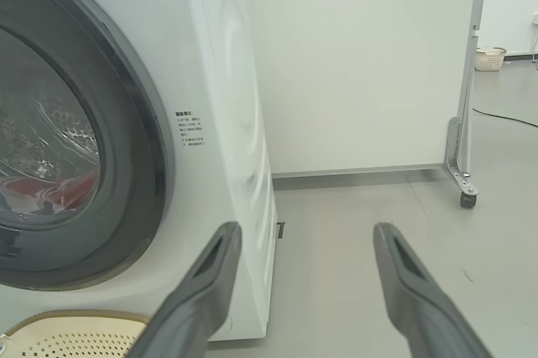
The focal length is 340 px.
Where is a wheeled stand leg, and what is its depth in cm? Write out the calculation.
Location: (454, 127)
Edge pixels: (448, 128), (467, 208)
Apparent size = √((467 - 448)² + (208 - 128)²) = 82 px
True size ≈ 25.1 cm
Depth = focal length × true size / apparent size = 340 × 25.1 / 82 = 104.1 cm
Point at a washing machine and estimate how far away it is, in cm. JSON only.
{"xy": [60, 144], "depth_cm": 49.4}
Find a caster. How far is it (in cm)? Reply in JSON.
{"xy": [467, 199], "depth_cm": 96.9}
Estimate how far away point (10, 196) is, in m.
0.514
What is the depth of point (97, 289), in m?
0.564
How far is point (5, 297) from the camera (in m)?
0.574
